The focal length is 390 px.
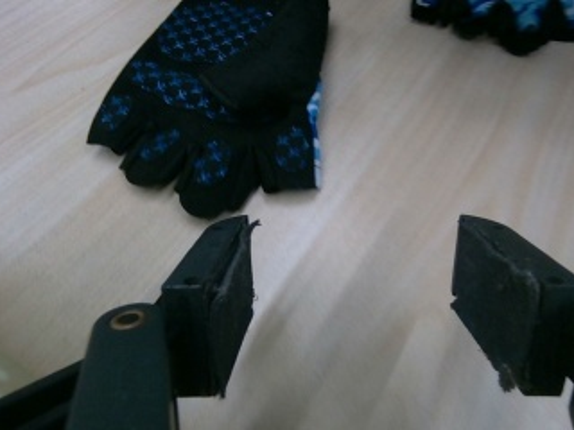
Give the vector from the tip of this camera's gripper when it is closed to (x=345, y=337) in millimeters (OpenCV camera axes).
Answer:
(-2, 31, 8)

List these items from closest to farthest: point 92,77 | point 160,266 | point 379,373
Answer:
point 379,373 < point 160,266 < point 92,77

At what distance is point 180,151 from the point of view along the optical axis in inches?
5.91

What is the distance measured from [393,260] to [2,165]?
15.2cm

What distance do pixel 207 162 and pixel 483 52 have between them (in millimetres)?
146

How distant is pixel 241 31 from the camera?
0.181 meters

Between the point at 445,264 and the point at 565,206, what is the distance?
5.6 centimetres

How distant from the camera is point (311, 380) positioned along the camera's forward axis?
4.51 inches

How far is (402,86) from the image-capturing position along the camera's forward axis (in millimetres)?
175

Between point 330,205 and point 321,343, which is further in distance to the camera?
point 330,205

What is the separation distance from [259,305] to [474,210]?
3.39 inches

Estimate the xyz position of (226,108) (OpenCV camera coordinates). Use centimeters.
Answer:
(-2.3, -4.1, 15.4)

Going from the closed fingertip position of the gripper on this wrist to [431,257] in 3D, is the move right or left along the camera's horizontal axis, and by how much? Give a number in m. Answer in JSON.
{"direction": "right", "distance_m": 0.030}

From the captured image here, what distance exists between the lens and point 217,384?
0.072 m

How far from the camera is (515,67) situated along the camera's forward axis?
17.9 cm

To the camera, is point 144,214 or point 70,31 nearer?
point 144,214

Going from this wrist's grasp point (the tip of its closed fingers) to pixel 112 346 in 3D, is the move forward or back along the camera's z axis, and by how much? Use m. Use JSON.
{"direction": "back", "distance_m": 0.052}

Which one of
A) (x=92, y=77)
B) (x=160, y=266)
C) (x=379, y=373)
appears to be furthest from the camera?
(x=92, y=77)

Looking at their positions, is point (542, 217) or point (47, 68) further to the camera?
point (47, 68)

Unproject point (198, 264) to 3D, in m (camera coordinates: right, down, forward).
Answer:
(-0.017, 0.009, 0.076)

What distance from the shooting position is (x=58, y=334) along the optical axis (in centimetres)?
12.5

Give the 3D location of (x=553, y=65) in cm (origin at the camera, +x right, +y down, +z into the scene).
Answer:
(13.1, -7.4, 17.9)

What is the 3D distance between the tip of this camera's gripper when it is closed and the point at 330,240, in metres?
0.025

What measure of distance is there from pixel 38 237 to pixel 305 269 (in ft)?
0.307

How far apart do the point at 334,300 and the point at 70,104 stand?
140mm

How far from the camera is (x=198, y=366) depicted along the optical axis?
7.0 cm

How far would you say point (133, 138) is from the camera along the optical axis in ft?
0.513
